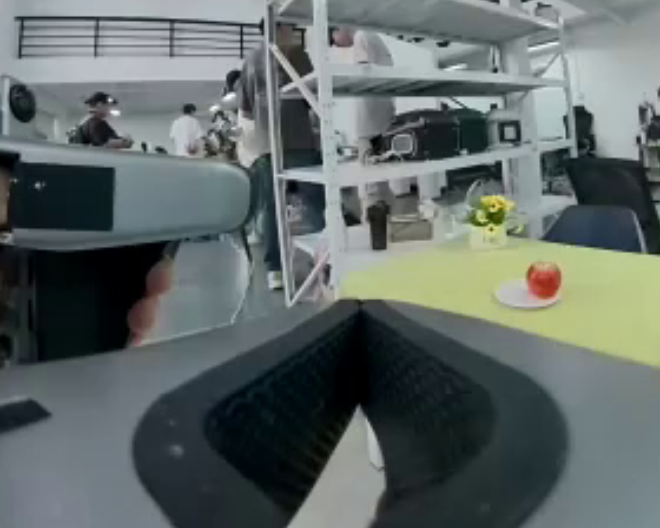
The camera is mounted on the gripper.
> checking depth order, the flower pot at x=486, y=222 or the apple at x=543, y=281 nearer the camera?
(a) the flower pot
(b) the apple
b
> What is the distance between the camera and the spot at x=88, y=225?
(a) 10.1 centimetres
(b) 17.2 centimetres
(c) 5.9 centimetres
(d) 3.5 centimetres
a
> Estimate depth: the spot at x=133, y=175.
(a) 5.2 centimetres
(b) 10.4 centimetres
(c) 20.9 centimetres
b
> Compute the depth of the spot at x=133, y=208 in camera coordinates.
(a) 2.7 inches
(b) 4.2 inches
b
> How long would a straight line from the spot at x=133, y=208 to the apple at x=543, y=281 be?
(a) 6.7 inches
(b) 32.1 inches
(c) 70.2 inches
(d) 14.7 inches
b
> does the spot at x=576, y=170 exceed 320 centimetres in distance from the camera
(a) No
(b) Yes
a
